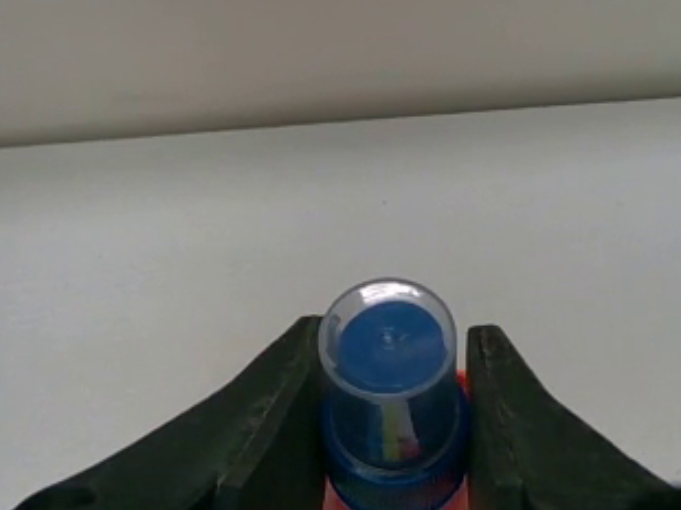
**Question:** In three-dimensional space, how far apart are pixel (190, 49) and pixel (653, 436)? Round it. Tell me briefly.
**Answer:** Best guess: 0.26 m.

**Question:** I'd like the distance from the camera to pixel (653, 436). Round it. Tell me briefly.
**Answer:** It's about 0.36 m away.

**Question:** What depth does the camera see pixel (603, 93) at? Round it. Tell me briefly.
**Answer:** It's about 0.44 m away.

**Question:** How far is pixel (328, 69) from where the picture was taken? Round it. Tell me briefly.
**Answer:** I'd estimate 0.40 m.

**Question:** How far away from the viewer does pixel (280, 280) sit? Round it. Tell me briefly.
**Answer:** The depth is 0.39 m.

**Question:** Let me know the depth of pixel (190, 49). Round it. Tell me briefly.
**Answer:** Around 0.37 m.

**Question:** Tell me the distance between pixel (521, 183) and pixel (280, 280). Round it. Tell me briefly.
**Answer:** Roughly 0.13 m.

